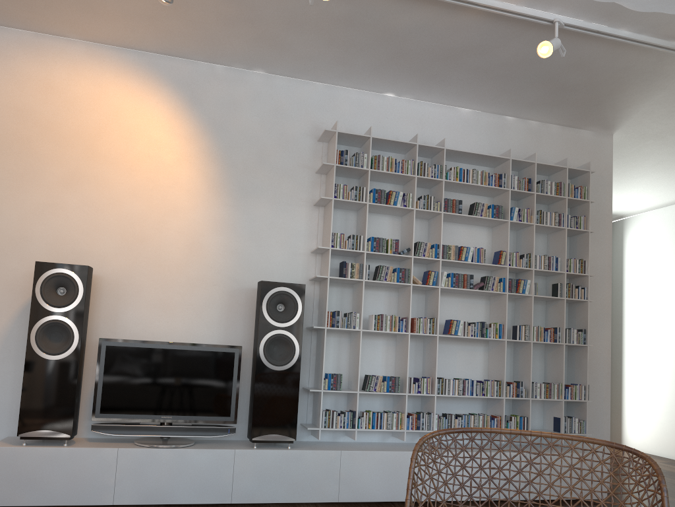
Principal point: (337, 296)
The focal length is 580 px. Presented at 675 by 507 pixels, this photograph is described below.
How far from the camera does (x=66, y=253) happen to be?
3.56 metres

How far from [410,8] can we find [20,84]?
239 centimetres

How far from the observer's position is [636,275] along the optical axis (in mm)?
6878

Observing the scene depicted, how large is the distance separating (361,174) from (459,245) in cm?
91

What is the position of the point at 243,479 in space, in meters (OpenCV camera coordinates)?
(-0.55, 1.06, 3.39)

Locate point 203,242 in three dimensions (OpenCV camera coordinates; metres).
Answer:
(-0.87, -0.36, 3.78)

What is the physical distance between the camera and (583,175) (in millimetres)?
4423

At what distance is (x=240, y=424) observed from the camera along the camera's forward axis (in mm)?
3756

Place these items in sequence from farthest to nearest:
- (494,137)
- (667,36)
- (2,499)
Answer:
1. (494,137)
2. (667,36)
3. (2,499)

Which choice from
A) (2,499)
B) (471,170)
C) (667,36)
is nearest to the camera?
(2,499)

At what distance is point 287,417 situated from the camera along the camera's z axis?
3514 millimetres

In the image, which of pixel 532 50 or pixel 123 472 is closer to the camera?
pixel 123 472

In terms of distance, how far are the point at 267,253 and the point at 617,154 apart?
332cm

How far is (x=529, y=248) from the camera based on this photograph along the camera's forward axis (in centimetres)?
422

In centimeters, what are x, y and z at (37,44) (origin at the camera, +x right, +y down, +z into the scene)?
(-186, -157, 361)

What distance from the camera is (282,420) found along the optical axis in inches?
138

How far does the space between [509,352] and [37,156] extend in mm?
3434

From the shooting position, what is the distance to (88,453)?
3182 millimetres

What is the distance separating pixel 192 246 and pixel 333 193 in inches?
38.4

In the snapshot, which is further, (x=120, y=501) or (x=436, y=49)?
(x=436, y=49)

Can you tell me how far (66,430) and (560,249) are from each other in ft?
11.4

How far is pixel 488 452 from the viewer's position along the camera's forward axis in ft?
12.5
